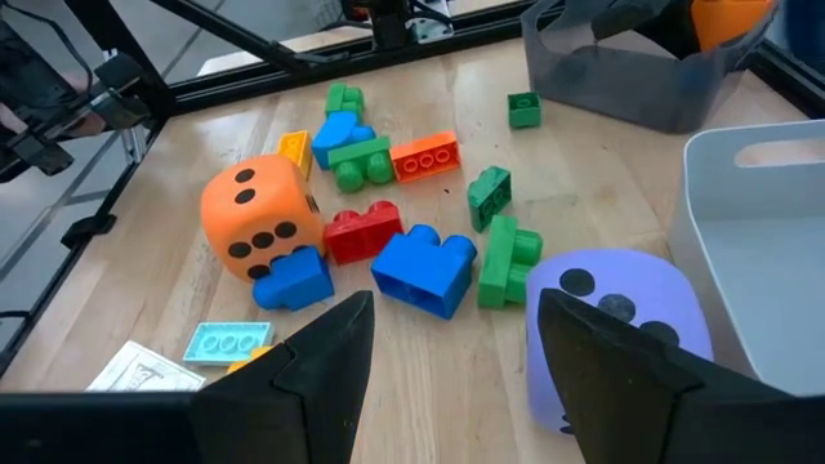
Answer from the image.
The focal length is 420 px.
Query: In this shot, which object is closer to the gripper's fingertips, the orange die @ x=262, y=221 or the orange block @ x=422, y=159?
a. the orange die
b. the orange block
Result: a.
Query: Across the image, toward the blue block @ x=422, y=271, which way does the yellow block @ x=297, y=141 need to go? Left or right?
a. right
b. left
Result: a.
Query: Which horizontal direction in the frame should the gripper slide to get away from the purple die @ x=625, y=281?
a. left
b. right
Result: a.
Query: To place the yellow block @ x=297, y=141 at the purple die @ x=625, y=281, would a person move it down or up in the picture?
a. up
b. down
Result: b.
Query: relative to the orange block @ x=422, y=159, is the blue block @ x=422, y=271 down or up in the photo
a. down
b. up
Result: a.
Query: Which way, closer to the camera or farther from it, must the orange die @ x=262, y=221 be carried to arrive at the yellow block @ x=297, y=141?
a. closer
b. farther
Result: b.
